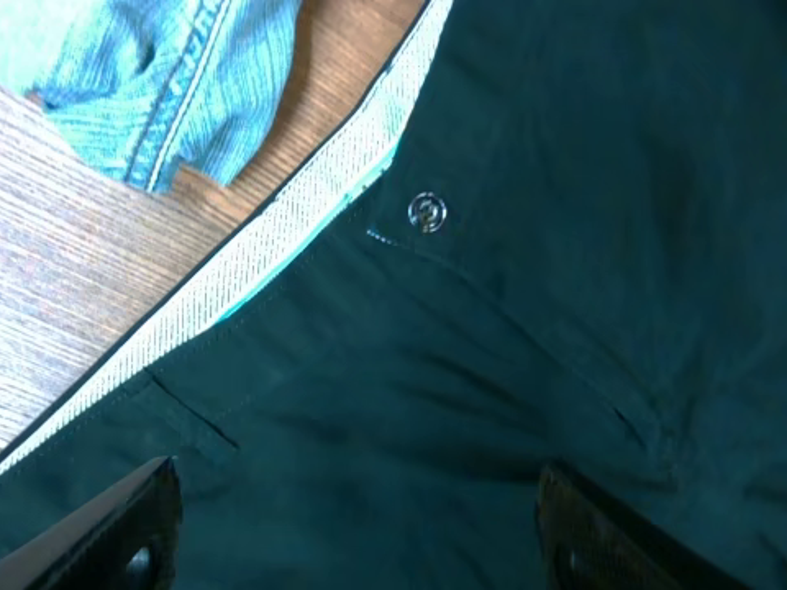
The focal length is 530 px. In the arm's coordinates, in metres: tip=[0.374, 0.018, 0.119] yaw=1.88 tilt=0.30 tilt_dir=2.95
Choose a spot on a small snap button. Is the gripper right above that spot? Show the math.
Small snap button: at (425, 205)
Spot straight below the gripper: (315, 321)
Error right in the picture ≈ 0.044 m
Error up in the picture ≈ 0.047 m
Picture right, in the arm's axes = (cos(yaw), sin(yaw)) = (cos(1.88), sin(1.88)) = (-0.304, 0.953)
Picture up, in the arm's axes = (-sin(yaw), cos(yaw)) = (-0.953, -0.304)
Move = error right × picture right + error up × picture up = 0.044 × (-0.304, 0.953) + 0.047 × (-0.953, -0.304) = (-0.058, 0.028) m
Target = tip + move = (0.374, 0.018) + (-0.058, 0.028) = (0.316, 0.046) m
Distance to move = √((-0.058)² + 0.028²) = 0.064 m
Lined up (within 0.02 m)? 0.064 ≥ 0.02, so no
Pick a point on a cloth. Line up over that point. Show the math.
Cloth: at (586, 297)
Spot straight below the gripper: (315, 321)
Error right in the picture ≈ 0.115 m
Error up in the picture ≈ 0.008 m
Picture right, in the arm's axes = (cos(yaw), sin(yaw)) = (cos(1.88), sin(1.88)) = (-0.304, 0.953)
Picture up, in the arm's axes = (-sin(yaw), cos(yaw)) = (-0.953, -0.304)
Move = error right × picture right + error up × picture up = 0.115 × (-0.304, 0.953) + 0.008 × (-0.953, -0.304) = (-0.043, 0.107) m
Target = tip + move = (0.374, 0.018) + (-0.043, 0.107) = (0.331, 0.125) m
Distance to move = √((-0.043)² + 0.107²) = 0.115 m
Already lined up (within 0.02 m)? 0.115 ≥ 0.02, so no
